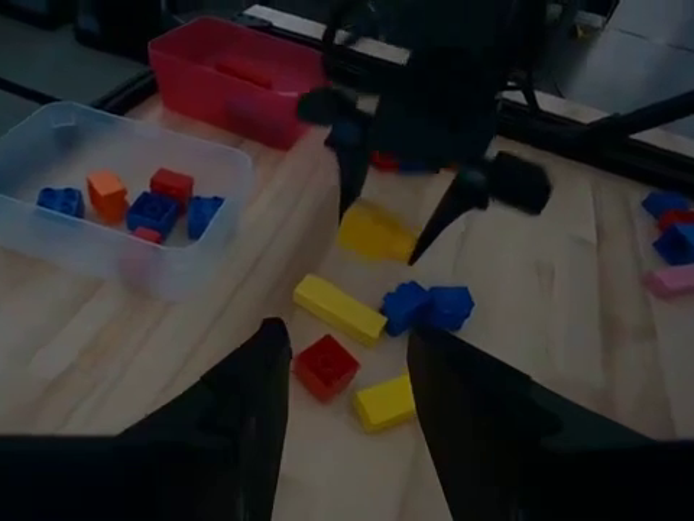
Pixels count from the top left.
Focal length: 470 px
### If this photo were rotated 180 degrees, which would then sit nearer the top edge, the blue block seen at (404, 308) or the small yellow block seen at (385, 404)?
the small yellow block

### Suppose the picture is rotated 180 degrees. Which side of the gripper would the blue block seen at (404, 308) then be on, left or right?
left

